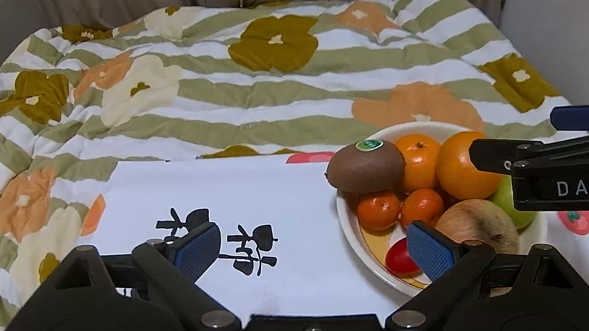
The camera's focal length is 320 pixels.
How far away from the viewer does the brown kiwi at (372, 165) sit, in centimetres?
Depth: 25.2 cm.
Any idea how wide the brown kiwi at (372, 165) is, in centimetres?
4.1 cm or so.
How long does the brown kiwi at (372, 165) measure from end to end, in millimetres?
66 mm end to end.
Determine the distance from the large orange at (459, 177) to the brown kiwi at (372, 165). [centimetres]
Roughly 7.1 cm.
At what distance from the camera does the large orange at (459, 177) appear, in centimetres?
Approximately 23.9 cm.
